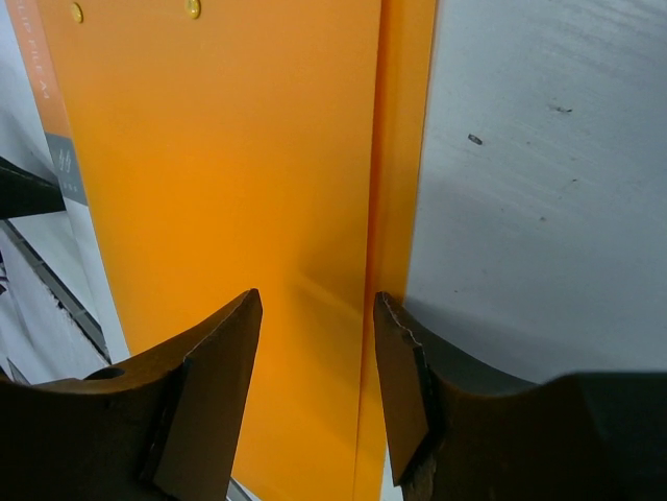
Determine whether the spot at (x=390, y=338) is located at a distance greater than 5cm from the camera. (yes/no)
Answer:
yes
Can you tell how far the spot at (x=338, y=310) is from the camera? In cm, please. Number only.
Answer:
16
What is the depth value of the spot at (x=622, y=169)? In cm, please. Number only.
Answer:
9
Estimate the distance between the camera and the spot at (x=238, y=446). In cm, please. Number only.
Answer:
27
